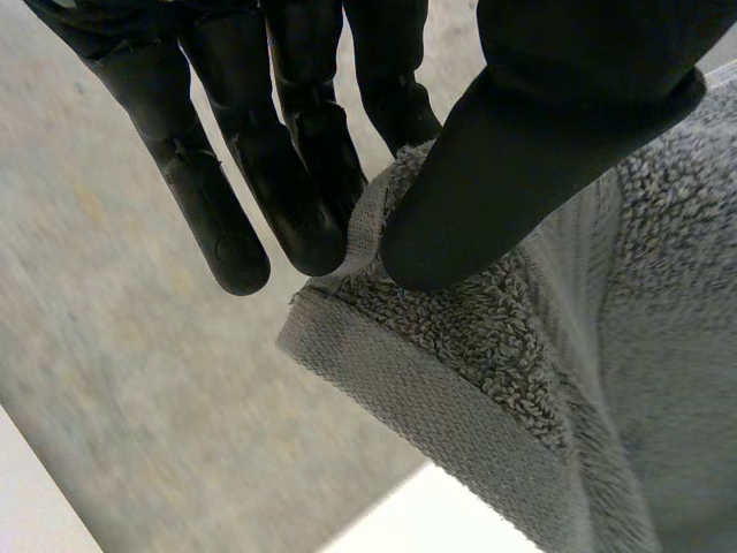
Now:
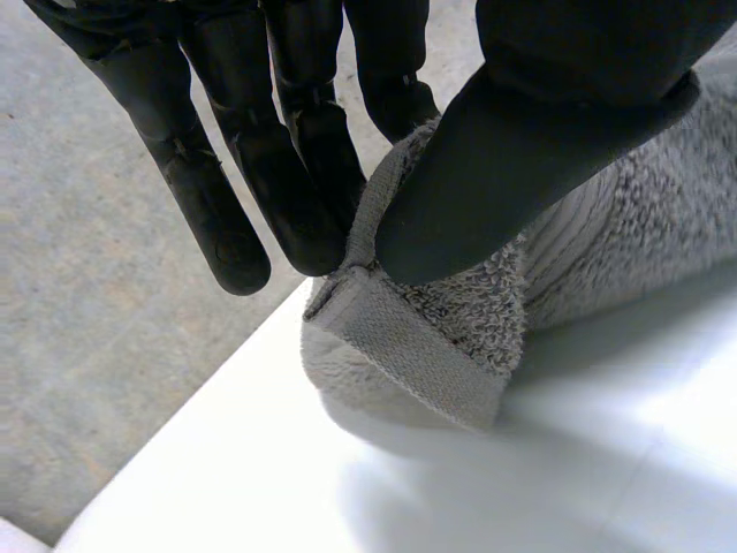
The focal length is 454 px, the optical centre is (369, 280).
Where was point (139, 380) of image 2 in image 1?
[283, 525]
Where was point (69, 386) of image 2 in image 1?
[229, 520]
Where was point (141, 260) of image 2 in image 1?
[305, 420]
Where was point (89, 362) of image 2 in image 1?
[248, 502]
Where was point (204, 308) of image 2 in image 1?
[347, 469]
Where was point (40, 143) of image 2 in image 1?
[253, 317]
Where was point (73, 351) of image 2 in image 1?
[238, 491]
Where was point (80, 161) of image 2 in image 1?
[277, 333]
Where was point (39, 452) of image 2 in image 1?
out of view
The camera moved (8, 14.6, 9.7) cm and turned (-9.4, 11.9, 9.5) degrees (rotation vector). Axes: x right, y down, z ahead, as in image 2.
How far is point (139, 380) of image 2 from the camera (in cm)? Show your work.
Match in image 1: (283, 525)
Lens distortion: small
Corrected for the turn = (283, 525) rotated by (9.4, -11.9, -9.5) degrees = (227, 464)
Shift in x = 227 - 139 = 88 px
Pixels from centre = 227 - 369 = -142 px
Depth = (focal length · move right - pixels from centre · move ahead) / shift = (454 · 8 - (-142) · 9.7) / 88 = (3632 - (-1377.4)) / 88 = 5009.4 / 88 = 56.9 cm
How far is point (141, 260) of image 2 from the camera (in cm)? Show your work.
Match in image 1: (305, 420)
Lens distortion: small
Corrected for the turn = (305, 420) rotated by (9.4, -11.9, -9.5) degrees = (228, 363)
Shift in y = 363 - 260 = 103 px
Pixels from centre = 363 - 280 = 83 px
Depth = (focal length · move down - pixels from centre · move ahead) / shift = (454 · 14.6 - 83 · 9.7) / 103 = (6628.4 - 805.1) / 103 = 5823.3 / 103 = 56.5 cm
